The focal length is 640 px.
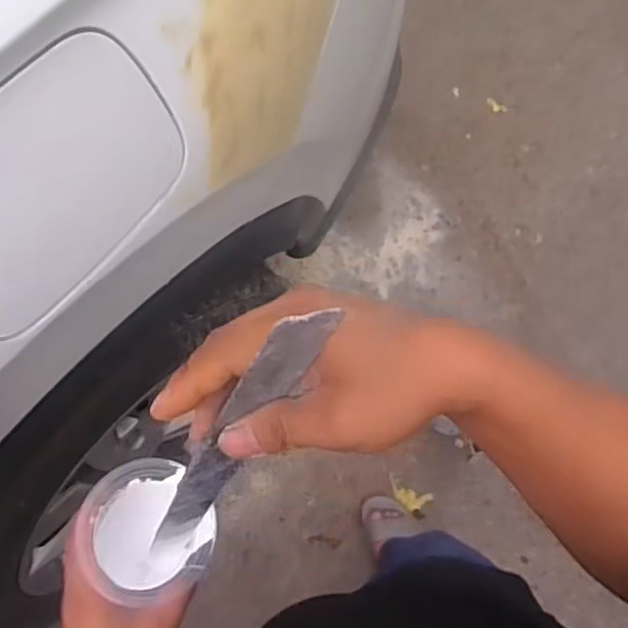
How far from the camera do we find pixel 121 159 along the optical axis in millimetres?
523

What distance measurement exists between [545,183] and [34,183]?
1.424 metres

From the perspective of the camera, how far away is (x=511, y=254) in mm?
1582

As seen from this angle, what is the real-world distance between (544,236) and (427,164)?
0.352 meters

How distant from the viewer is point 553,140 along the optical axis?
1670mm

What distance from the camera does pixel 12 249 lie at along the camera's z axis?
1.598ft

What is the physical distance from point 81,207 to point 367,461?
1006mm

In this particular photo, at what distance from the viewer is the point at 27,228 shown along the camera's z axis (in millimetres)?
491

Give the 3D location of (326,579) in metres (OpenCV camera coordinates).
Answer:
(0.025, 0.500, 1.314)

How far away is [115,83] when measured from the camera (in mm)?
494

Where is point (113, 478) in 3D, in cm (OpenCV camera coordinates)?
(-14.0, 11.2, 47.1)

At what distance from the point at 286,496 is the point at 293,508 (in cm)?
2.8

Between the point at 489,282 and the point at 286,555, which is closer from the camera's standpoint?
the point at 286,555

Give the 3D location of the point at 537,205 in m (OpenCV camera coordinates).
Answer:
(0.568, -0.279, 1.610)

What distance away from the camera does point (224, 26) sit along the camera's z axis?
53.7 cm

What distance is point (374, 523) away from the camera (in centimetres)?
132.6

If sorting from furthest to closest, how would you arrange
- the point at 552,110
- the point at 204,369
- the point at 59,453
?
1. the point at 552,110
2. the point at 59,453
3. the point at 204,369

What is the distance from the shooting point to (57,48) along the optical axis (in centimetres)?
45.5

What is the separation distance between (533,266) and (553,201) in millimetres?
186

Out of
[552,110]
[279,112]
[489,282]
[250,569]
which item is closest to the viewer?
[279,112]

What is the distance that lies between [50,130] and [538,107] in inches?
61.64

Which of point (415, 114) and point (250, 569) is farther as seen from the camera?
point (415, 114)

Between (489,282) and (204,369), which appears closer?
(204,369)
